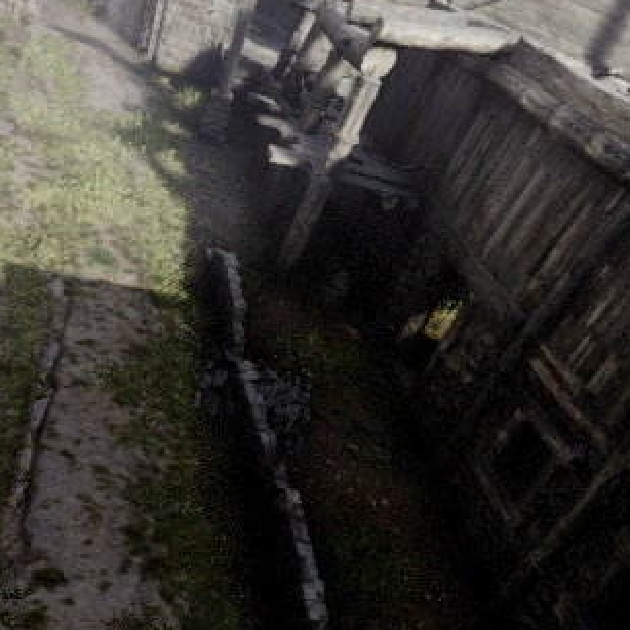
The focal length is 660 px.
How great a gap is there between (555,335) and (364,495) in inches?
137

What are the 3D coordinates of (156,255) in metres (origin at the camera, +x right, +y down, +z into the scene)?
(-3.08, -1.05, 12.70)

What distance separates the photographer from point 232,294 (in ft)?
36.8

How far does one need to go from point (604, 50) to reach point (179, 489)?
15.4m

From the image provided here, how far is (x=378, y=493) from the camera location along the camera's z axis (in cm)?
975

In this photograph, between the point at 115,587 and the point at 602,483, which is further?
the point at 602,483

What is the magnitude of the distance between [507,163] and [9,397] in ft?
27.8

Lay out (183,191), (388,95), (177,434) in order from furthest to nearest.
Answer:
(388,95) > (183,191) > (177,434)

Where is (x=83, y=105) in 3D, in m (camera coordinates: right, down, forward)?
(-5.83, -5.05, 16.86)

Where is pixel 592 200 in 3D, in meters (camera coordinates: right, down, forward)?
(3.68, -1.45, 9.38)

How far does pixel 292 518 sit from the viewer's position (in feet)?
24.6

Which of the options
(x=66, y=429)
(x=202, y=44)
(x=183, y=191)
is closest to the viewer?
(x=66, y=429)

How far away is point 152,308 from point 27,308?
2091mm

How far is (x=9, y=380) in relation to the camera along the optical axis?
8.59 meters

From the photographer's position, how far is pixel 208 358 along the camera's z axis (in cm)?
1085

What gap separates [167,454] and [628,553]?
5.65m

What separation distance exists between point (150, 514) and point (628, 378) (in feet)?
19.3

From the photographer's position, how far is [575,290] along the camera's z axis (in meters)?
9.00

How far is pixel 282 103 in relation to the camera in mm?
15281

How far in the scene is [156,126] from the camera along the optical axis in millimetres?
16249

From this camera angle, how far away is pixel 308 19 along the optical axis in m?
17.8

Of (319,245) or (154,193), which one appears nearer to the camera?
(154,193)
